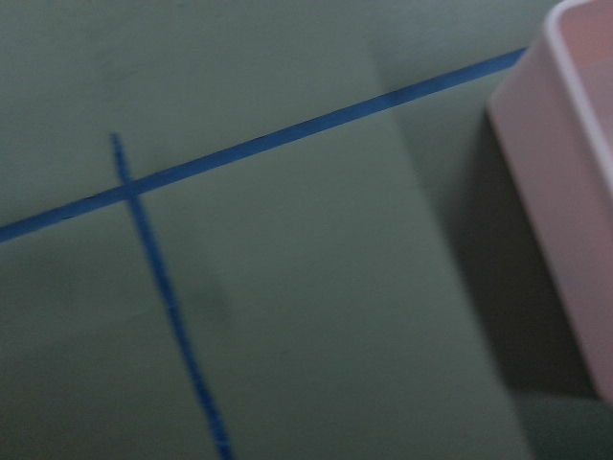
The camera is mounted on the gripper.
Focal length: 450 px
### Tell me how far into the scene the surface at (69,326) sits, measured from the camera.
Roughly 30 cm

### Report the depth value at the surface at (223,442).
Roughly 29 cm

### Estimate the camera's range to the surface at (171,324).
Roughly 30 cm

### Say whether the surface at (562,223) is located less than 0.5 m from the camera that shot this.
Yes

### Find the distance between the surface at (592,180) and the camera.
Roughly 22 cm

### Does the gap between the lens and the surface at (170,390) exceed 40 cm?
No

